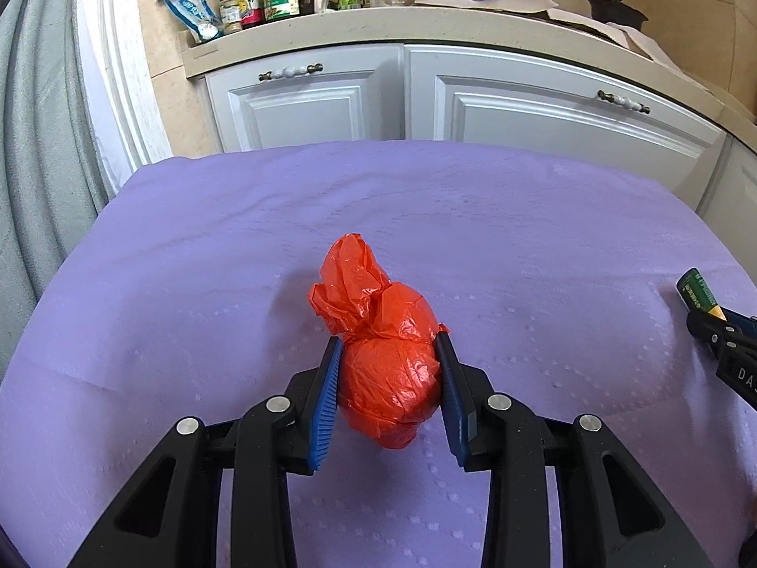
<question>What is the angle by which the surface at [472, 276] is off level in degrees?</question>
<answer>0 degrees.</answer>
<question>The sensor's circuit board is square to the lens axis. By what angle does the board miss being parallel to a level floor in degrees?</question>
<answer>41 degrees.</answer>
